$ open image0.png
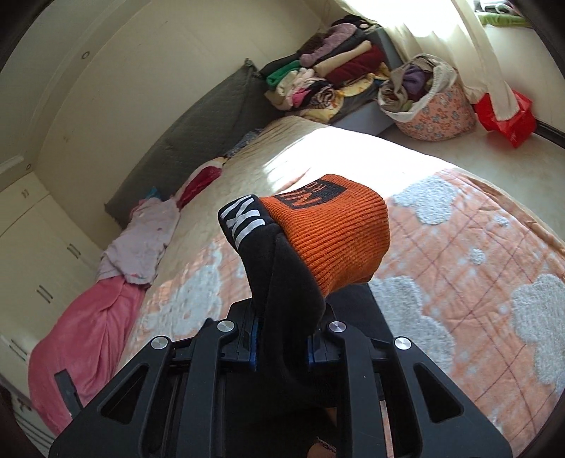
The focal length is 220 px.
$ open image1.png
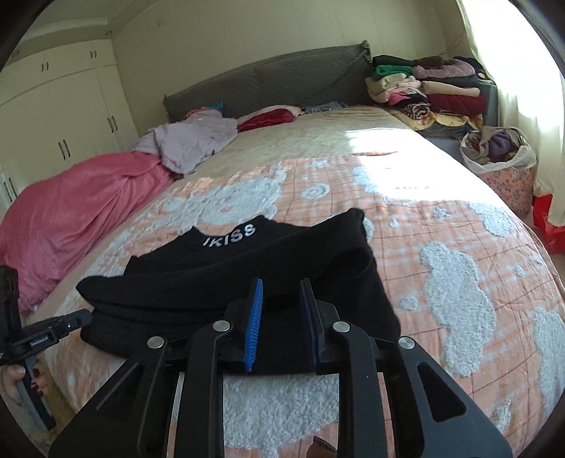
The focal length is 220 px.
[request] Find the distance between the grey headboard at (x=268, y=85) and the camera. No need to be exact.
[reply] 5 feet, roughly.
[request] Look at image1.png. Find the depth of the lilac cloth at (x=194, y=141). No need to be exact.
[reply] 3 feet from the camera.
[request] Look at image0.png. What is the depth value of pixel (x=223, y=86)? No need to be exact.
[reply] Looks like 5 feet.
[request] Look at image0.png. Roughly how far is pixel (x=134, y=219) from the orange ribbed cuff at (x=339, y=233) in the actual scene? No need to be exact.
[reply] Just about 6 feet.
